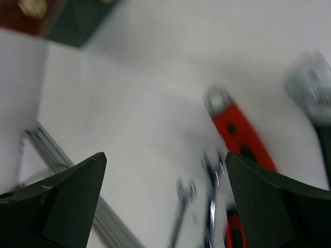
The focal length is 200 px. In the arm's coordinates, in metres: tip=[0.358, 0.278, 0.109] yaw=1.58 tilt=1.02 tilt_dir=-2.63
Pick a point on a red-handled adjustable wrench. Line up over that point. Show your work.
Red-handled adjustable wrench: pixel (240, 134)
Going straight down, the gripper lands at: (223, 145)
Offset right in the image ≈ 0.020 m
Offset up in the image ≈ 0.014 m
Image right, in the arm's axes = (cos(yaw), sin(yaw)) = (cos(1.58), sin(1.58)) = (-0.009, 1.000)
Image up, in the arm's axes = (-sin(yaw), cos(yaw)) = (-1.000, -0.009)
Move = offset right × image right + offset up × image up = 0.020 × (-0.009, 1.000) + 0.014 × (-1.000, -0.009) = (-0.014, 0.020) m
Goal = tip + move = (0.358, 0.278) + (-0.014, 0.020) = (0.344, 0.298) m
Length of the move = √((-0.014)² + 0.020²) = 0.024 m
Lined up before the move (within 0.02 m)? 0.024 ≥ 0.02, so no
